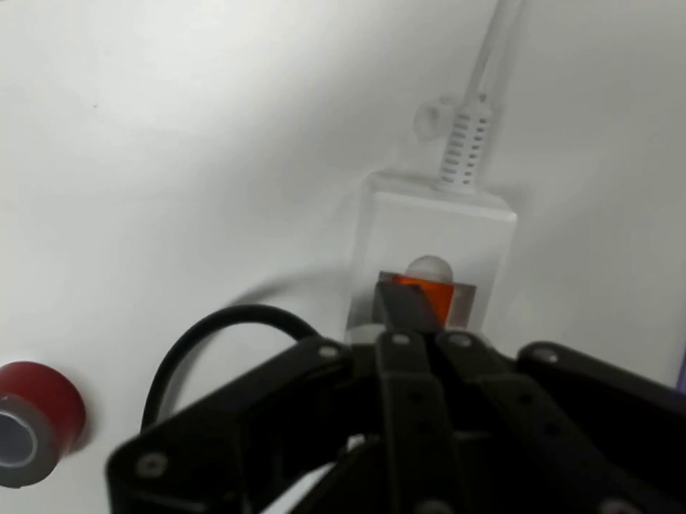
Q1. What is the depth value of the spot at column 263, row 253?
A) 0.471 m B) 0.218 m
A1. B) 0.218 m

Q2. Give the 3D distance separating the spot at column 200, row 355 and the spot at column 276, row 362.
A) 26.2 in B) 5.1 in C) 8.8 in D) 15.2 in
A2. B) 5.1 in

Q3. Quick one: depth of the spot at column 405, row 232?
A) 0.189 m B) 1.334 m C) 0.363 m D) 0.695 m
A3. A) 0.189 m

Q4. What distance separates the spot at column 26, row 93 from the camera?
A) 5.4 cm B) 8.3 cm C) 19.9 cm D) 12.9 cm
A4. C) 19.9 cm

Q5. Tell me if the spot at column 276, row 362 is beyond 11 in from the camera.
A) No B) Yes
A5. A) No

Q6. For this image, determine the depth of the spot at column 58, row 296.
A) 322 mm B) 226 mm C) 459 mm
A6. B) 226 mm

